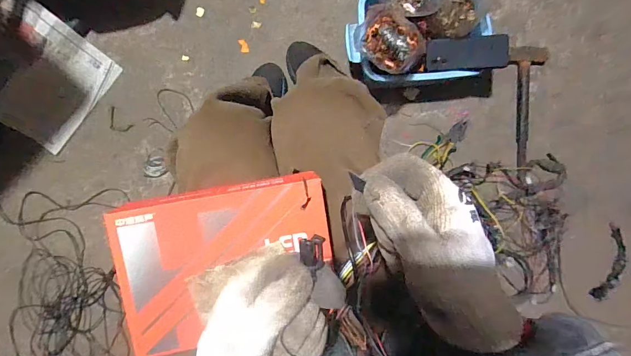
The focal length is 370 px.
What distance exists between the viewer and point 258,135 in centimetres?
45.8

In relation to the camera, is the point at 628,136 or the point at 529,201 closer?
the point at 529,201

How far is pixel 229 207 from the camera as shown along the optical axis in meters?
0.37

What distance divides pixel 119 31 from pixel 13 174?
42.8 cm

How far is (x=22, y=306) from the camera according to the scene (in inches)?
35.11

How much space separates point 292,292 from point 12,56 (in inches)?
38.73

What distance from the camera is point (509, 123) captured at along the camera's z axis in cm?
89.6

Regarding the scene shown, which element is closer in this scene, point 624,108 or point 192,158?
point 192,158

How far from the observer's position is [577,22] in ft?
2.93

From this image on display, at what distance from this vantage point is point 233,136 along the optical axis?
1.450ft

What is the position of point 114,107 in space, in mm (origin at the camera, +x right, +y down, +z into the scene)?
(-493, -172, 917)

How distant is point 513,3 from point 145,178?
0.98 meters

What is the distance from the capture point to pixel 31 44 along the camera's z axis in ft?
2.79

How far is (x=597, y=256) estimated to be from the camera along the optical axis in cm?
102.4

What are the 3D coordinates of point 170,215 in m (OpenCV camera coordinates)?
(-0.142, 0.036, 0.368)

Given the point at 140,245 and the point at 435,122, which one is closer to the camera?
the point at 140,245

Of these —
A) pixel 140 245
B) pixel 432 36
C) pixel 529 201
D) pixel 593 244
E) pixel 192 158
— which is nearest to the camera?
pixel 140 245

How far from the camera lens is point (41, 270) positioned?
2.908ft

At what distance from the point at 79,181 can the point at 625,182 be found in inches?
61.06

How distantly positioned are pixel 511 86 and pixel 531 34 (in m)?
0.13

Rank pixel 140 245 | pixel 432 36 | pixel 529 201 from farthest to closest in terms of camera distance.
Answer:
pixel 529 201 → pixel 432 36 → pixel 140 245

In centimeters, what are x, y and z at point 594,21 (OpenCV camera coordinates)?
(66.9, -37.5, 88.4)

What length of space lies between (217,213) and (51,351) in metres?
0.83
